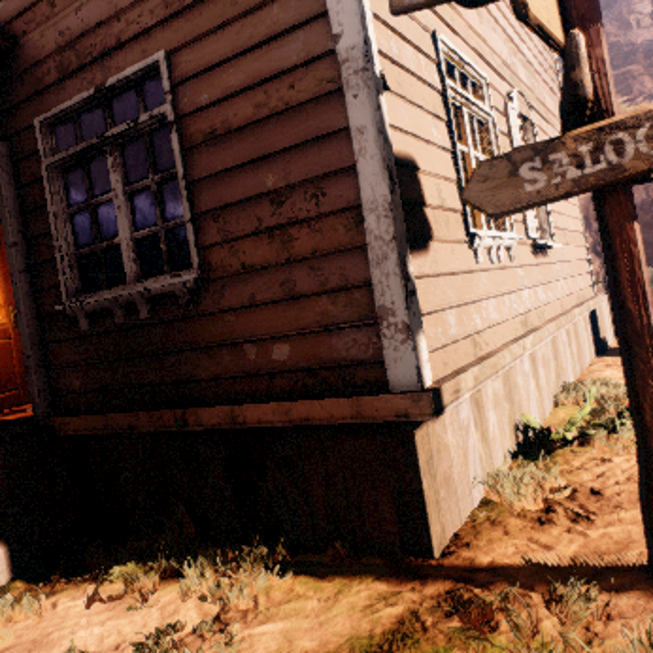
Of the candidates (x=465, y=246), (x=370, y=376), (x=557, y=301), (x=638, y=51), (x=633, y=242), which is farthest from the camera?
(x=638, y=51)

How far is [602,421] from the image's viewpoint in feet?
17.6

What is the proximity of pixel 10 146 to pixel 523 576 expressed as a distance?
4757 mm

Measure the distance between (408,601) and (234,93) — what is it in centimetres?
297

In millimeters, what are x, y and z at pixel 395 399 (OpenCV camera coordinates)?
(347, 376, 3209)

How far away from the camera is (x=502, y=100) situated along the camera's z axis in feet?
20.2

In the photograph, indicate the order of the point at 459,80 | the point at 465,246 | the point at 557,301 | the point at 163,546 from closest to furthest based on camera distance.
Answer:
the point at 163,546
the point at 465,246
the point at 459,80
the point at 557,301

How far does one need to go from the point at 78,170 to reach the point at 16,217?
2.23 ft

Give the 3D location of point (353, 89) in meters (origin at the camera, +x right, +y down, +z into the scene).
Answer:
(0.14, -1.27, 3.22)

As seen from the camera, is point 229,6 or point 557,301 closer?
point 229,6

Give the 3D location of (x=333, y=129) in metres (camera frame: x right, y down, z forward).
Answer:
(0.03, -1.09, 3.31)

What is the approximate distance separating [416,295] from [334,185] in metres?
0.75

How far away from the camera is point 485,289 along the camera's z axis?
4630mm

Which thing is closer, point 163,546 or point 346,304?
point 346,304

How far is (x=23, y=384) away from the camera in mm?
7018

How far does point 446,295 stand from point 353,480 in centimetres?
127

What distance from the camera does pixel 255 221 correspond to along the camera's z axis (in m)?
3.63

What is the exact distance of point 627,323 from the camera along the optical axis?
9.17ft

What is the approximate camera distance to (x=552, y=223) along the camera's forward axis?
23.9ft

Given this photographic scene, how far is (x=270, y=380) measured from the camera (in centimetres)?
371

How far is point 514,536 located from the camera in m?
3.57

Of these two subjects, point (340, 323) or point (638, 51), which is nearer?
point (340, 323)

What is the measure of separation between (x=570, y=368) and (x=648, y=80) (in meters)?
28.2
